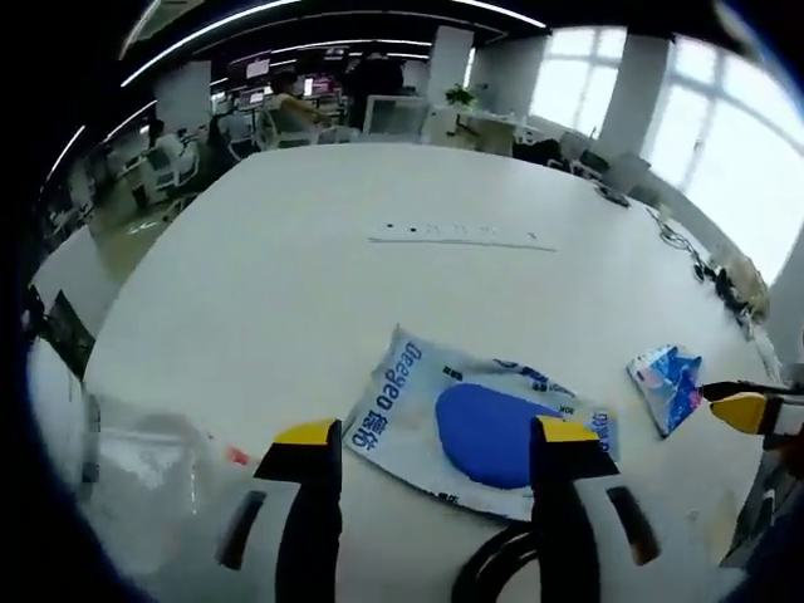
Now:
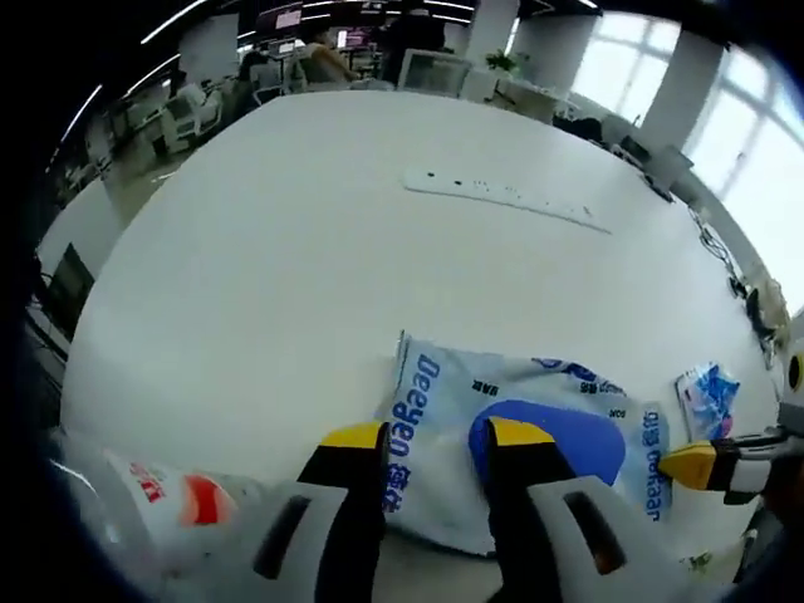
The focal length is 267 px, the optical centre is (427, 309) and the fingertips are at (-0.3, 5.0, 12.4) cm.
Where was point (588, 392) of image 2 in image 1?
[539, 390]
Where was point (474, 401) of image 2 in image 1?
[443, 381]
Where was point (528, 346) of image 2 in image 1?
[488, 350]
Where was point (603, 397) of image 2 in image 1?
[553, 395]
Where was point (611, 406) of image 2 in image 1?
[560, 403]
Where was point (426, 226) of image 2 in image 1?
[391, 270]
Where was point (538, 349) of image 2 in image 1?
[497, 355]
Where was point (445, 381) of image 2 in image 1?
[424, 363]
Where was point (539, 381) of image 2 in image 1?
[499, 376]
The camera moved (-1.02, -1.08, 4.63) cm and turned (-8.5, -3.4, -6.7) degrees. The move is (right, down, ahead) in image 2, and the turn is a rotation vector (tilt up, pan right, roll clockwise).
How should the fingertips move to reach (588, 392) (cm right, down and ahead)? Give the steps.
In image 1: (539, 390)
Lens distortion: too large to triangulate
Depth ≈ 15.5 cm
Right of the camera ≈ 11.2 cm
Down from the camera ≈ 5.8 cm
Offset = (right, down, depth) - fingertips = (11.2, 5.8, 15.5) - (-0.3, 5.0, 12.4) = (11.5, 0.8, 3.1) cm
Between the fingers? no
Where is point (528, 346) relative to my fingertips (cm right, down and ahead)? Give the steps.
In image 1: (488, 350)
Lens distortion: too large to triangulate
Depth ≈ 18.2 cm
Right of the camera ≈ 7.3 cm
Down from the camera ≈ 2.6 cm
Offset = (right, down, depth) - fingertips = (7.3, 2.6, 18.2) - (-0.3, 5.0, 12.4) = (7.6, -2.4, 5.8) cm
Between the fingers? no
